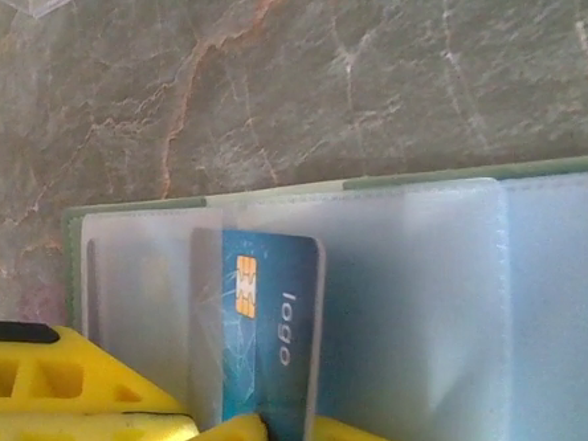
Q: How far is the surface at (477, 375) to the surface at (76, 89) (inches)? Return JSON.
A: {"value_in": 6}
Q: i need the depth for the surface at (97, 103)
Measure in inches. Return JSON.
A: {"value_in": 6}
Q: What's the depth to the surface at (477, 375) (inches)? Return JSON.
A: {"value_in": 3}
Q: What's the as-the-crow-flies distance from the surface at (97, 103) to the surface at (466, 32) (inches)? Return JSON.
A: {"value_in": 5}
